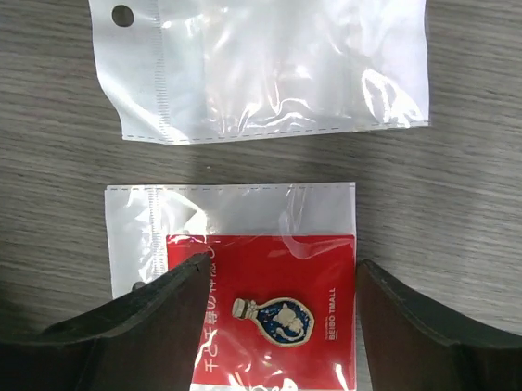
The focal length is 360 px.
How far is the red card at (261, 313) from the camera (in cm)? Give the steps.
Actual size: about 6.5 cm
Opposite edges: (261, 236), (261, 385)
Apparent size = 385 - 236 = 149 px
Distance from the camera = focal length * actual size / apparent size = 360 * 6.5 / 149 = 15.7 cm
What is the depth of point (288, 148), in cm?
14.5
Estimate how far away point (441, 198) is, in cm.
14.3
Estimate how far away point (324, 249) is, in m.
0.14
